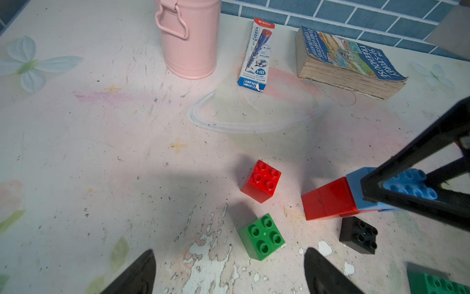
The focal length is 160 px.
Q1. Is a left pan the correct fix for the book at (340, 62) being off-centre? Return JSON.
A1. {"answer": "no"}

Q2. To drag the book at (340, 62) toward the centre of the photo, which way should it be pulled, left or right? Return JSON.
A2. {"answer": "left"}

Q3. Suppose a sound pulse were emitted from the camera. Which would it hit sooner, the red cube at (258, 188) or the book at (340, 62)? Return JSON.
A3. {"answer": "the red cube"}

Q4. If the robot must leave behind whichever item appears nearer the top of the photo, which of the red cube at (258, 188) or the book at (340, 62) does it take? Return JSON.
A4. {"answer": "the red cube"}

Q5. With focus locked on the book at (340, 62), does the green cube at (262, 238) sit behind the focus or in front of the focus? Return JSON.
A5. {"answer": "in front of the focus"}

